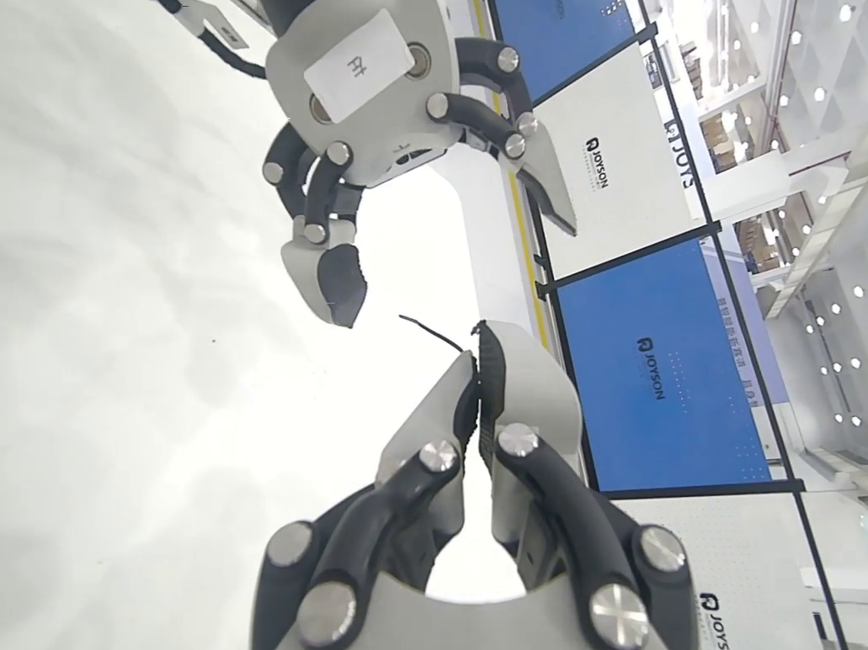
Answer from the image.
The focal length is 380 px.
From where the picture was taken, the white label seen at [372, 56] is about 6 inches away.
